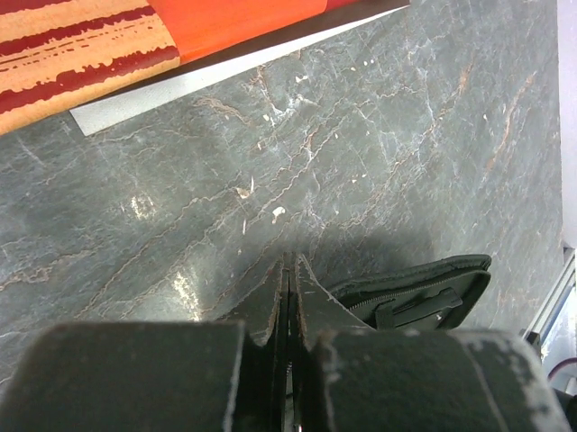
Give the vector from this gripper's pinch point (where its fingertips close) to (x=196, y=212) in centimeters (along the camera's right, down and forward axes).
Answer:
(-4.5, -2.1, 1.8)

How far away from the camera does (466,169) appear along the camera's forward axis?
0.335m

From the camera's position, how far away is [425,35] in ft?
0.886

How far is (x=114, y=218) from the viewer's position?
0.145 metres

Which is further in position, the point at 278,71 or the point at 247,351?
the point at 278,71

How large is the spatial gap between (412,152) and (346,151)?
7.6 centimetres

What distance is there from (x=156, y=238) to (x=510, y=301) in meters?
0.452

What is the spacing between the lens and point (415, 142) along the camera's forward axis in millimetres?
275

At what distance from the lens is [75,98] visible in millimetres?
122

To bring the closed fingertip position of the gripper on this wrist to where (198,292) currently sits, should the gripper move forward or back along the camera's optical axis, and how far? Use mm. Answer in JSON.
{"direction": "forward", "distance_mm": 23}

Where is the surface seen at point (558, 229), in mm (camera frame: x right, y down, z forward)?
(413, 18, 545)

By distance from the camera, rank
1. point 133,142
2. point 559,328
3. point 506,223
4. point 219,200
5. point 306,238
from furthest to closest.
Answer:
point 559,328
point 506,223
point 306,238
point 219,200
point 133,142

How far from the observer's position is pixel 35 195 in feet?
0.418

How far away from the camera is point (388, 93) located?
0.816 feet

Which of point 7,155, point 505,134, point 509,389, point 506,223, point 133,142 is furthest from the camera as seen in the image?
point 506,223

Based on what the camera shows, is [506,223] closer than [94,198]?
No

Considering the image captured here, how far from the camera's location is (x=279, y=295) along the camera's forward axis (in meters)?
0.098

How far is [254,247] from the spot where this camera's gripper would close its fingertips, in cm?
4.6

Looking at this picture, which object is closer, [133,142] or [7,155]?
[7,155]

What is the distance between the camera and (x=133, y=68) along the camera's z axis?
0.430 ft

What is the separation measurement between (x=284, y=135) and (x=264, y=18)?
0.190 feet

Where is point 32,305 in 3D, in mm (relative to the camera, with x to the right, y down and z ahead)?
(-98, 33, 130)

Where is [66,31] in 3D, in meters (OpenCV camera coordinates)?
(-0.079, -0.065, 0.122)

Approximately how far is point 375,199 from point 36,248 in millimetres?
198

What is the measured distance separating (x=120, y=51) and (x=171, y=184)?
0.056 m

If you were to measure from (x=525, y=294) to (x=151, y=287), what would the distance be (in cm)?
50.1

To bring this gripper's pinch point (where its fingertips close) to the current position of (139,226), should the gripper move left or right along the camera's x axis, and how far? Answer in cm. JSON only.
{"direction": "left", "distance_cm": 6.5}
